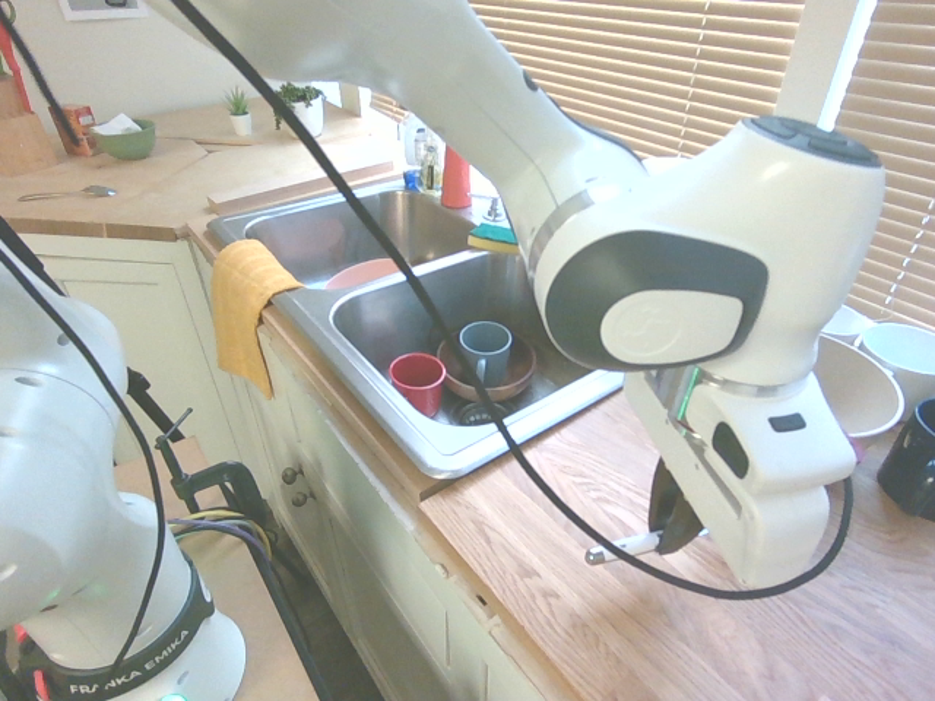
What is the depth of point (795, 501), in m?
0.336
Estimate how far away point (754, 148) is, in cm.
28.3
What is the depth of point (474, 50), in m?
0.311
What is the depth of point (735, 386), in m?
0.341
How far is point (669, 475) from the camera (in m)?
0.458
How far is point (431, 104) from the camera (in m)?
0.327
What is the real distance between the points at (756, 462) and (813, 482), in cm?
3.5
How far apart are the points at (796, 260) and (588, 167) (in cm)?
12.7
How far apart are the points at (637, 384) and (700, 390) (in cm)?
13.0
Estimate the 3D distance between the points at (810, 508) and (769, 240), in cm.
16.4
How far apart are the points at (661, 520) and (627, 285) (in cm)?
29.1
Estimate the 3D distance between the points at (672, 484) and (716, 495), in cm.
8.1
